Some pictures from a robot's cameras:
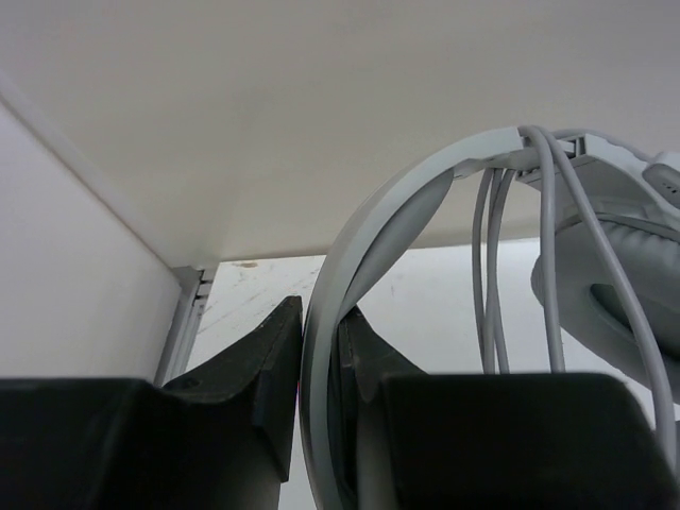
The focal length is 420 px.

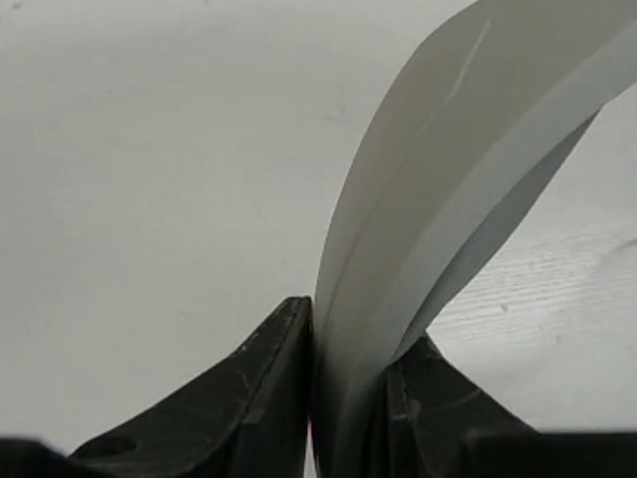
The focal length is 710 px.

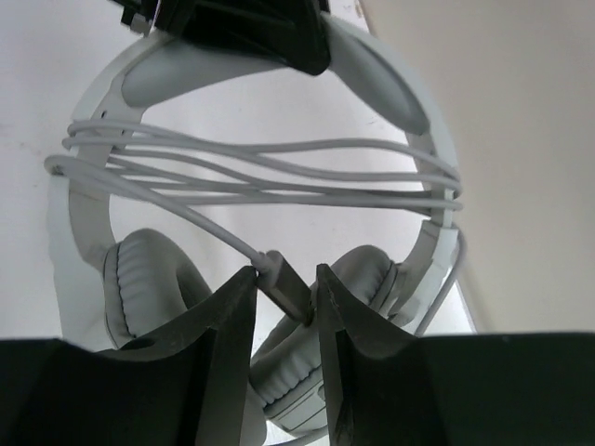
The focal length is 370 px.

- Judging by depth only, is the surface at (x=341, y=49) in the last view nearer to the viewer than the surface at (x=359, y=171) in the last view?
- yes
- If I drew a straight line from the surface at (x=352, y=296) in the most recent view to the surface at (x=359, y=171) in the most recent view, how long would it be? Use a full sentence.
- The 3D distance between the surface at (x=352, y=296) in the most recent view and the surface at (x=359, y=171) in the most recent view comes to 0.526 meters.
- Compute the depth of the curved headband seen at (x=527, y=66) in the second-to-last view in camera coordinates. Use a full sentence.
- The depth of the curved headband seen at (x=527, y=66) in the second-to-last view is 0.095 meters.
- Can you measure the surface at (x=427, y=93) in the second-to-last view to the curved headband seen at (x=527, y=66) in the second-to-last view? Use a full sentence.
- The vector from the surface at (x=427, y=93) in the second-to-last view to the curved headband seen at (x=527, y=66) in the second-to-last view has a length of 0.019 meters.
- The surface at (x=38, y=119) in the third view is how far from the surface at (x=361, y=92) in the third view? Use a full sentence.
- The segment joining the surface at (x=361, y=92) in the third view and the surface at (x=38, y=119) in the third view has a length of 0.464 meters.
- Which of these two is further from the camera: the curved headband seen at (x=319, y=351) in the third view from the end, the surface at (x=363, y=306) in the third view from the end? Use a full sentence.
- Between the curved headband seen at (x=319, y=351) in the third view from the end and the surface at (x=363, y=306) in the third view from the end, the one lying at greater depth is the surface at (x=363, y=306) in the third view from the end.
